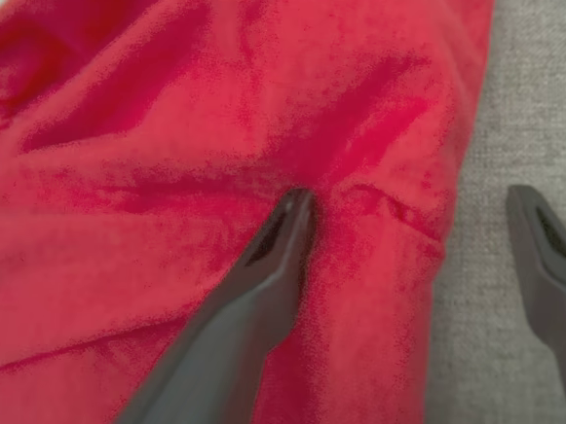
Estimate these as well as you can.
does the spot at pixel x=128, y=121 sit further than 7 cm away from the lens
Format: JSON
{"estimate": true}

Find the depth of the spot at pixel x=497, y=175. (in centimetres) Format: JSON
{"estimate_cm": 9.6}

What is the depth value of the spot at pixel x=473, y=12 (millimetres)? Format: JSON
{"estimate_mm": 93}

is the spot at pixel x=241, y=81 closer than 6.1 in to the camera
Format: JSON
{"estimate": true}

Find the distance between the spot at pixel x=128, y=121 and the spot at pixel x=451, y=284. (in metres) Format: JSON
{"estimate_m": 0.079}

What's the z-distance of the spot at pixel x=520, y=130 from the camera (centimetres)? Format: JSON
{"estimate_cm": 9.5}

